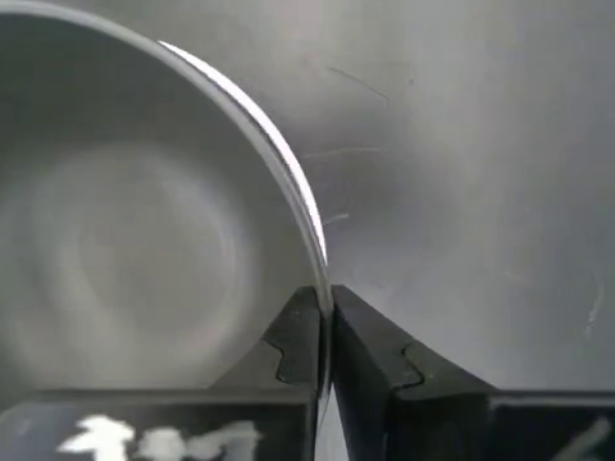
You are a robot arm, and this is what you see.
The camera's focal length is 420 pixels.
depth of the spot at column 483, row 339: 210 millimeters
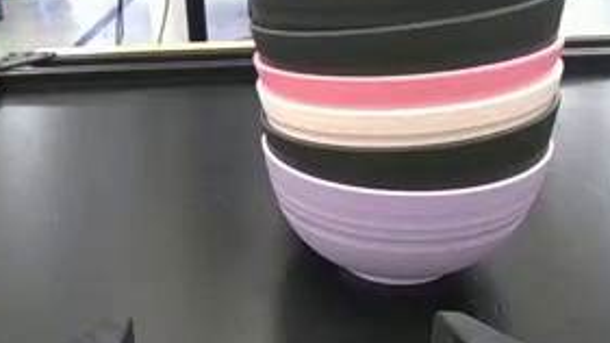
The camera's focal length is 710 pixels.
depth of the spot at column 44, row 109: 693 millimeters
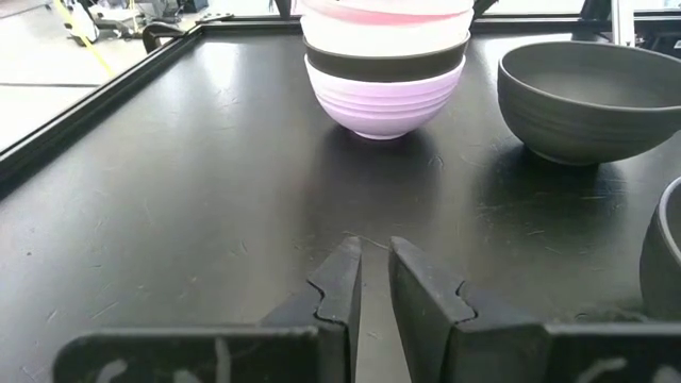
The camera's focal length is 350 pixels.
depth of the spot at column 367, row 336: 197 millimeters
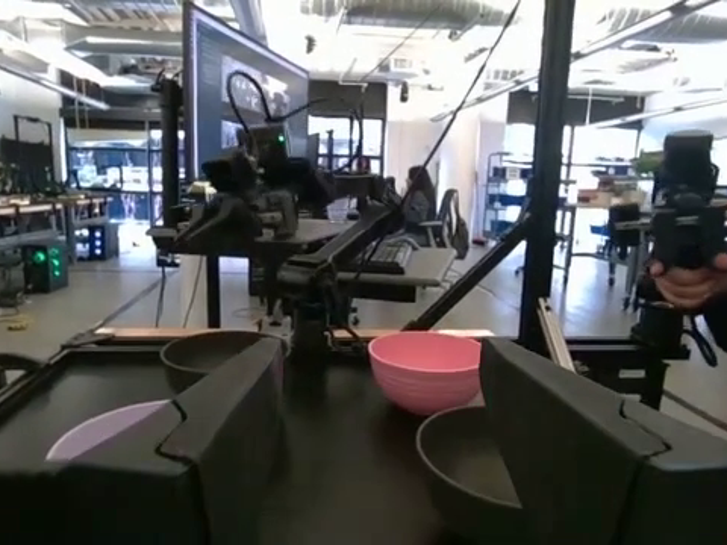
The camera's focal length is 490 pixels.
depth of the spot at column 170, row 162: 1279 millimeters
